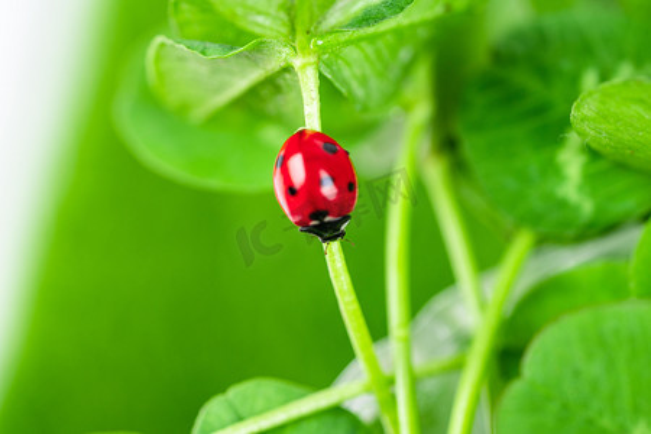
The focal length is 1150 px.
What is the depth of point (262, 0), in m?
0.060
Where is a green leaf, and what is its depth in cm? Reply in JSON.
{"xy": [236, 132], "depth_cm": 8.4}
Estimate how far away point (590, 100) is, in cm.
6.0
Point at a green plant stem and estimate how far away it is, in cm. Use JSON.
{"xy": [453, 229], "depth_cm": 8.0}
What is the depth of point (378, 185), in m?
0.078
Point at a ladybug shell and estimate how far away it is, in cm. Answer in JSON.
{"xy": [314, 180], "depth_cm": 5.9}
